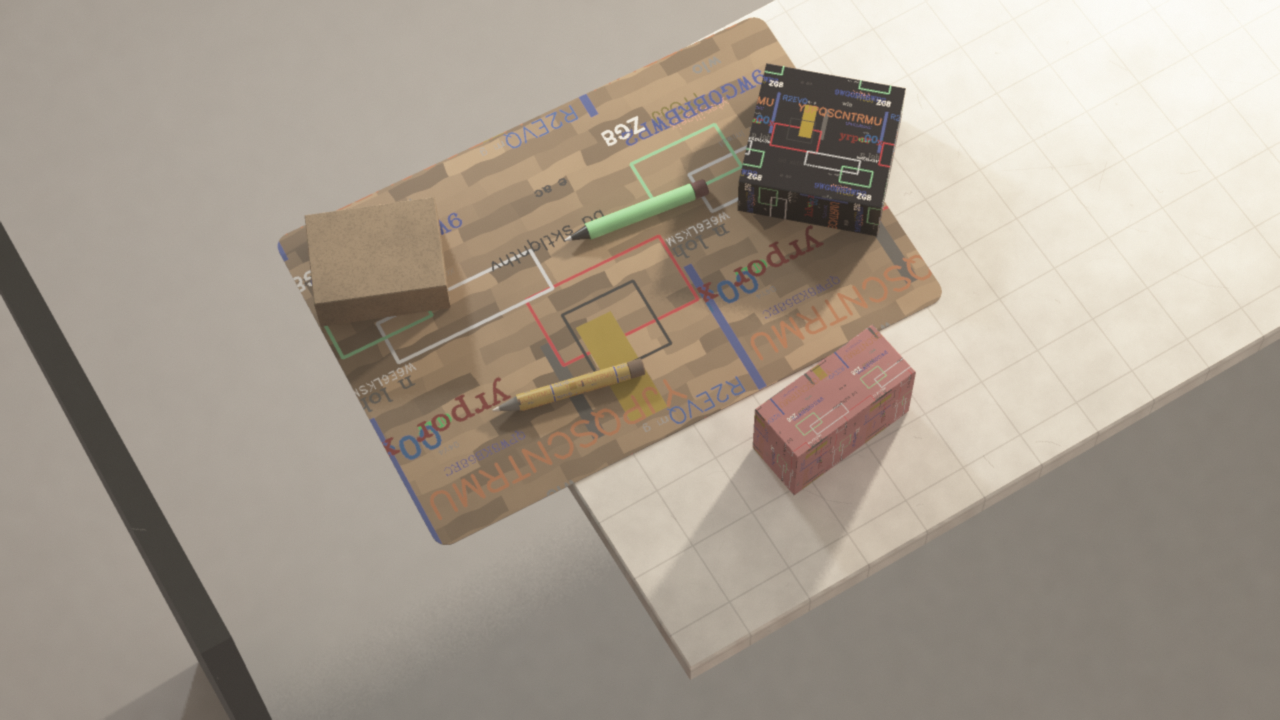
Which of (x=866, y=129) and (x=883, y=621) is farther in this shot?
(x=883, y=621)

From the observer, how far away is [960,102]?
2264 mm

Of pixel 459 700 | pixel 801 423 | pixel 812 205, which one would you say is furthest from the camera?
pixel 459 700

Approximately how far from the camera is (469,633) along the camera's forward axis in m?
2.873

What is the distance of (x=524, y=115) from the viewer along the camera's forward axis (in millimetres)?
3165

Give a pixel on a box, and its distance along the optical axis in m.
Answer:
(833, 409), 2.050 m

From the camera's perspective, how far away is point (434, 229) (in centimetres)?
216.7

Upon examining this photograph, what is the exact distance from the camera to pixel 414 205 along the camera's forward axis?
217.7cm

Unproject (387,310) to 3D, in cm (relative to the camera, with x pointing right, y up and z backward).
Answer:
(-21.6, 4.2, -216.8)

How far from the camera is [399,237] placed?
216.4cm

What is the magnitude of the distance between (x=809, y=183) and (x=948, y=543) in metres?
0.850

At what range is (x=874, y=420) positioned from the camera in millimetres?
2090

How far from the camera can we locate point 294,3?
3243mm

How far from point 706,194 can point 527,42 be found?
1.045 m

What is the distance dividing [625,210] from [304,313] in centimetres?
93.6

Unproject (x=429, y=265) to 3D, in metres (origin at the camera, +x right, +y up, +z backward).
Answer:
(-0.178, 0.080, -2.152)

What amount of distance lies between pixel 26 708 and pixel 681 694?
28.89 inches

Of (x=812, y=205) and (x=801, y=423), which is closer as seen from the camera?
(x=801, y=423)
